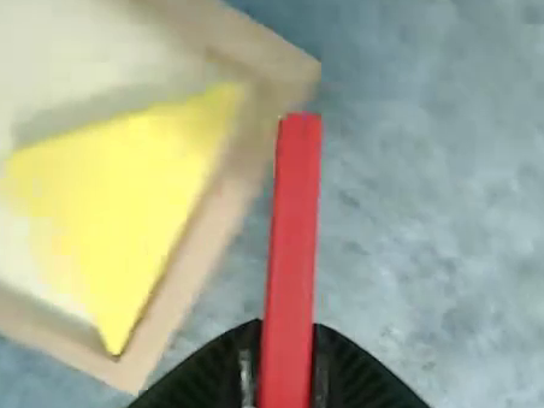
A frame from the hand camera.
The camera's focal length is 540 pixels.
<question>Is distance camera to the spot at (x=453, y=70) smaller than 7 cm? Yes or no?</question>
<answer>no</answer>
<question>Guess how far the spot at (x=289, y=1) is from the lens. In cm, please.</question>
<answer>13.8 cm</answer>
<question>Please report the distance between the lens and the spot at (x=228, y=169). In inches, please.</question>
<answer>5.8 in</answer>
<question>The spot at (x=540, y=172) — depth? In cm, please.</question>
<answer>14.8 cm</answer>
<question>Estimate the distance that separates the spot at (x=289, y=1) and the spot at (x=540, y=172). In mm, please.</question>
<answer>82 mm</answer>
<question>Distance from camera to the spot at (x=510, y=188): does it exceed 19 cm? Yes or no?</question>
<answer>no</answer>
